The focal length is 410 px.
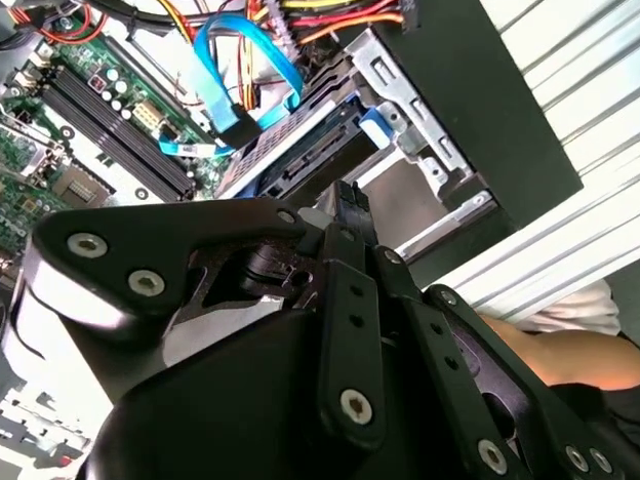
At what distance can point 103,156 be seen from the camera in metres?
0.342

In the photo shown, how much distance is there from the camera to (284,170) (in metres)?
0.206

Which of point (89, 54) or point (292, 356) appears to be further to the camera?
point (89, 54)

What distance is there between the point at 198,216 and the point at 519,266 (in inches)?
16.38

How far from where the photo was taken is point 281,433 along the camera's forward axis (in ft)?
0.209

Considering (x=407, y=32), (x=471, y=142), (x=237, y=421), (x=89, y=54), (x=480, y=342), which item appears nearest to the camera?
(x=237, y=421)

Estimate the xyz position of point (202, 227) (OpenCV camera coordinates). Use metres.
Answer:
(-0.027, -0.003, 0.092)

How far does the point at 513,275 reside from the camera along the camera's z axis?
438 millimetres

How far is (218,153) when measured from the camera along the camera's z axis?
0.289m

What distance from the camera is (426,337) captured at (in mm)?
90

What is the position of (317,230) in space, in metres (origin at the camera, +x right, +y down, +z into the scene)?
(-0.001, -0.003, 0.125)

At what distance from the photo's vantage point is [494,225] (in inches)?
7.83

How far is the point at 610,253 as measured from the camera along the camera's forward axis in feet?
1.381

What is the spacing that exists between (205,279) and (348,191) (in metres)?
0.076

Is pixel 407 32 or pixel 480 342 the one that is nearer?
pixel 480 342

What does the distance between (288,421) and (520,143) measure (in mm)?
161

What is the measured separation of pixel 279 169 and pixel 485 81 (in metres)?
0.103

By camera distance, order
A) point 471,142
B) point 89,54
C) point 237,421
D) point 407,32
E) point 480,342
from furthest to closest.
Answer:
point 89,54 > point 471,142 > point 407,32 > point 480,342 > point 237,421

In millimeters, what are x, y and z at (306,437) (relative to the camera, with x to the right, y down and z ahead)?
(-2, 31, 64)

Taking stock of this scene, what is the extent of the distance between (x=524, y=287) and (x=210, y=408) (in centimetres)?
45.7

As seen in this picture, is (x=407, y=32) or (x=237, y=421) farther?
(x=407, y=32)

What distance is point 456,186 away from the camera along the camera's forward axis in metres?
0.194

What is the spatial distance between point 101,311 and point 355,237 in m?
0.078
